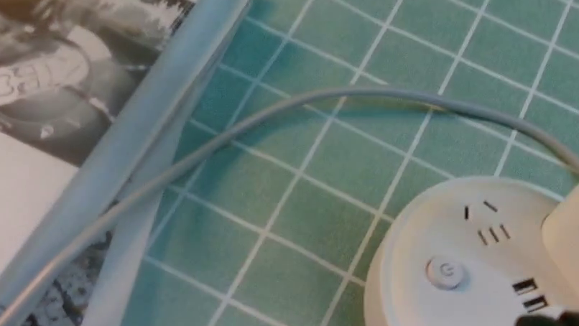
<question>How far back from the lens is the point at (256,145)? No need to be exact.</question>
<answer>Depth: 36 centimetres.</answer>
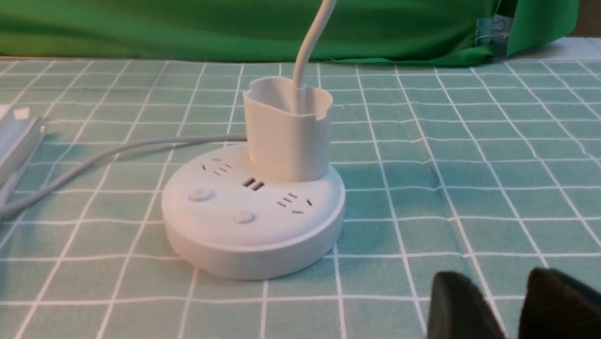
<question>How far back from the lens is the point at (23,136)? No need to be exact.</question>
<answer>Depth: 44 centimetres.</answer>
